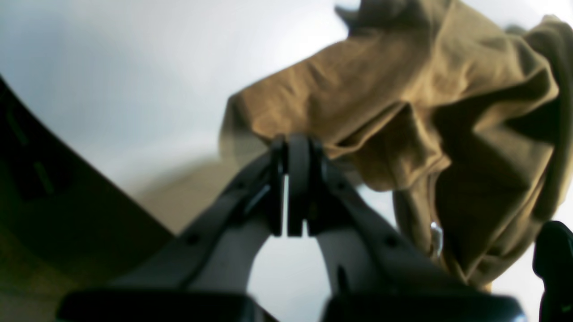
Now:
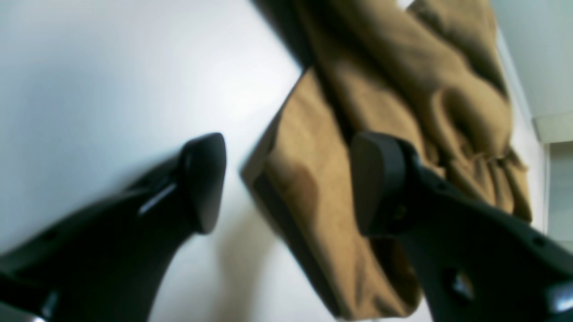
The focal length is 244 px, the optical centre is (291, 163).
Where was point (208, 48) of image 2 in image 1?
out of view
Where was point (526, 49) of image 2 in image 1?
out of view
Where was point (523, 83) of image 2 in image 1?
out of view
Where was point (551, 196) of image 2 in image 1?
out of view
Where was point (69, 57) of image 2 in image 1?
out of view
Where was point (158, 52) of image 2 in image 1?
out of view
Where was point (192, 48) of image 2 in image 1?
out of view
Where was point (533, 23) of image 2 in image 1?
out of view
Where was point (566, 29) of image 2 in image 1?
out of view
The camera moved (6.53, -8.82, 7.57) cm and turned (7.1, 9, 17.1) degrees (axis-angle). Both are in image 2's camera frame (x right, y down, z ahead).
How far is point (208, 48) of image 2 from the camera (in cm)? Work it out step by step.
In image 1: out of view, so can't triangulate
Depth ≈ 12.6 cm
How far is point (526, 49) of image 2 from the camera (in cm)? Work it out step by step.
In image 1: out of view, so can't triangulate
Depth ≈ 47.3 cm
